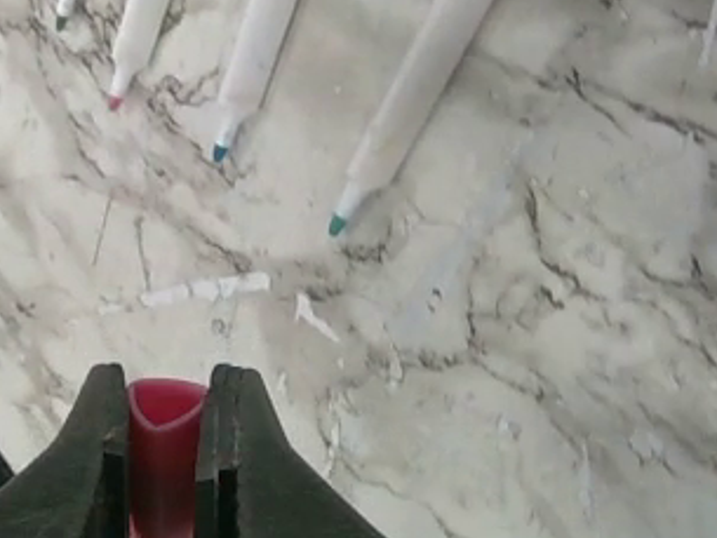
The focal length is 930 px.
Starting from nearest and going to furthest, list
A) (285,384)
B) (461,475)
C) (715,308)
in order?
(715,308) → (461,475) → (285,384)

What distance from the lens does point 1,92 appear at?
356mm

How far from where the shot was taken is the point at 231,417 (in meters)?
0.115

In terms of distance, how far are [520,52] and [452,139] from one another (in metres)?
0.027

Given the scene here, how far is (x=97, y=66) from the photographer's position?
1.034 ft

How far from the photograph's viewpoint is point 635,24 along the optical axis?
7.99 inches

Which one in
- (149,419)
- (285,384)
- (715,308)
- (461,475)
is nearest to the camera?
(149,419)

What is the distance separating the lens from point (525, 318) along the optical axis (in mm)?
229

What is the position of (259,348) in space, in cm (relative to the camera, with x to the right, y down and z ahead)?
(-3.1, 2.5, 28.6)

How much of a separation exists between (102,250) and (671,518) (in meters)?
0.207

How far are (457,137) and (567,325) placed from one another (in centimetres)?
5.2

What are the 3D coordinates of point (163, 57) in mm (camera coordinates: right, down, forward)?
(-63, -68, 293)

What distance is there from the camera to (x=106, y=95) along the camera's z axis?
314 mm

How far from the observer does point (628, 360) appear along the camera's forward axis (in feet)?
0.705

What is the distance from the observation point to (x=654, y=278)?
0.209m

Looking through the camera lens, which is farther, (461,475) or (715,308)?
(461,475)

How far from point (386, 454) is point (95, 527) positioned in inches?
7.31

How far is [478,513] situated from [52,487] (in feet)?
0.565

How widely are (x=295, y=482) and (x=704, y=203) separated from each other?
0.135 metres

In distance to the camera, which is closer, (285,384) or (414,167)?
(414,167)

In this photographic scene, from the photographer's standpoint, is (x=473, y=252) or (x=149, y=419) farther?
(x=473, y=252)

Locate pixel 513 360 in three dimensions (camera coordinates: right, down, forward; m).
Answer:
(0.037, 0.022, 0.233)

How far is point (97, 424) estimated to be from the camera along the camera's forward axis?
0.109 metres
